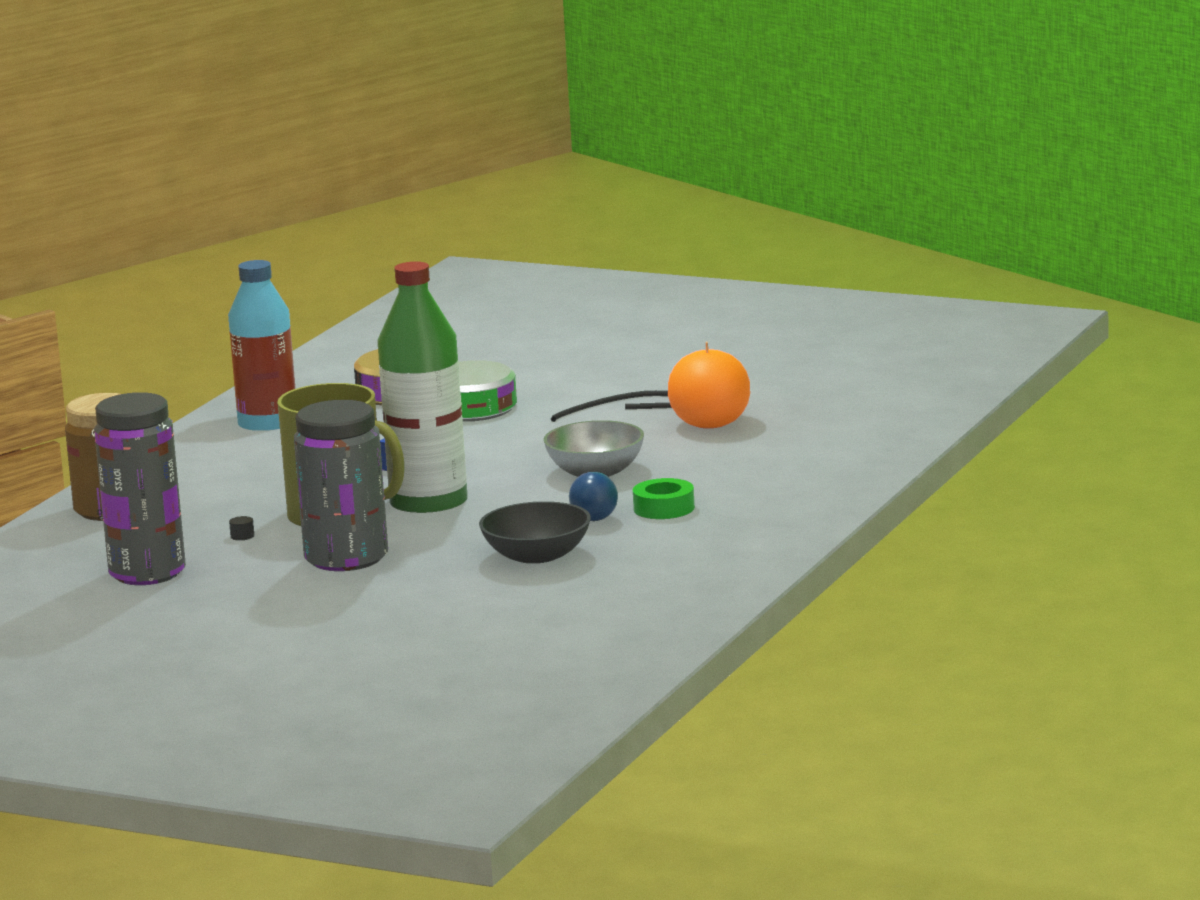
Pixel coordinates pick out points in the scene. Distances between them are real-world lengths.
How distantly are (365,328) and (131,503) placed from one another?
727 mm

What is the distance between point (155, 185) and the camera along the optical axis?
7.476 meters

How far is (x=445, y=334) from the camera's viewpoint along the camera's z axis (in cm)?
371.8

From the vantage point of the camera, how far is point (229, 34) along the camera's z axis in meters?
7.503

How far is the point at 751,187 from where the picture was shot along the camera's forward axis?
25.095 ft

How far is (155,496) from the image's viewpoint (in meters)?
3.593

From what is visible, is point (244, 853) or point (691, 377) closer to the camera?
point (691, 377)

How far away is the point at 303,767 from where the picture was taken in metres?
3.229

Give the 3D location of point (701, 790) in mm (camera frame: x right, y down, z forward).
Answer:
(123, 413, 5188)

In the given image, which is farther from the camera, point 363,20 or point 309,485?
point 363,20

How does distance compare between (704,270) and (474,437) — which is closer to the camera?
(474,437)

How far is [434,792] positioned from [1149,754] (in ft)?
7.205

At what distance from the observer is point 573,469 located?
3796 mm

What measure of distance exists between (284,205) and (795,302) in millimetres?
3474

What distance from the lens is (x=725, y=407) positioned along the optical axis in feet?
12.774

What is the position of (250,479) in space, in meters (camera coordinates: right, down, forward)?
(-0.316, 0.027, 3.864)

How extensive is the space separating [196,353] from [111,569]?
11.064ft
